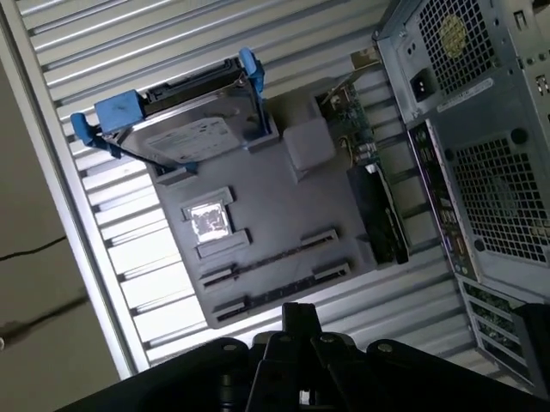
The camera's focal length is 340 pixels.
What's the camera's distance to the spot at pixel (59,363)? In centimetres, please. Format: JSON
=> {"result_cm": 115.7}
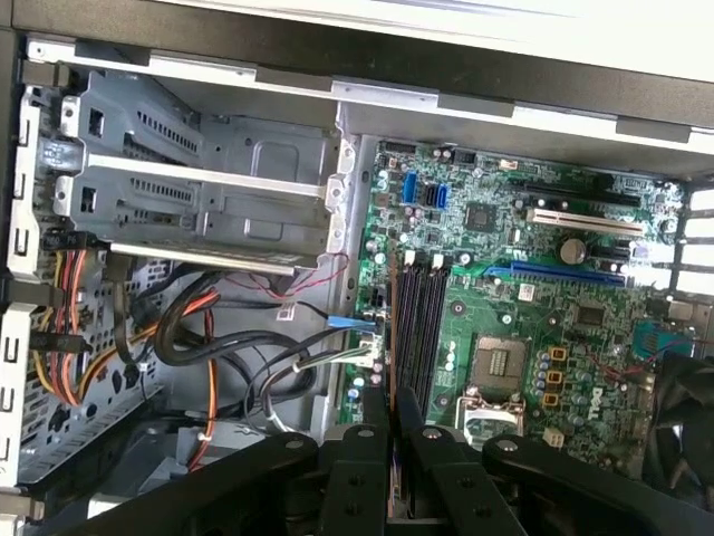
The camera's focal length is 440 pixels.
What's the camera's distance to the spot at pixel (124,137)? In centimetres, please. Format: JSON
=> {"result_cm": 22.9}
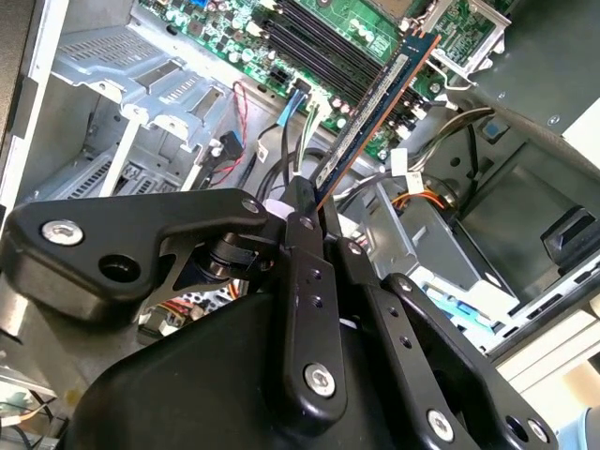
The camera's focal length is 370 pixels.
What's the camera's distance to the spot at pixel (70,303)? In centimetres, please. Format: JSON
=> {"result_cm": 6.3}
